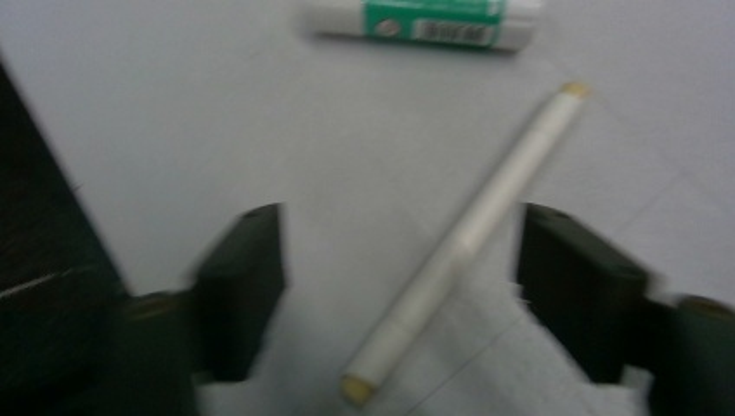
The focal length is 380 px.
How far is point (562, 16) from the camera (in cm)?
17.3
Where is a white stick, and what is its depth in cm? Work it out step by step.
Pixel: (383, 349)
Opposite edges: (451, 231), (478, 251)
Apparent size = √((478 - 451)² + (251 - 231)²) = 34 px
Actual size ≈ 1.2 cm
Depth = focal length × actual size / apparent size = 380 × 1.2 / 34 = 13.4 cm
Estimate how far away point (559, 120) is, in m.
0.147
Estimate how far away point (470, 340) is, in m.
0.136
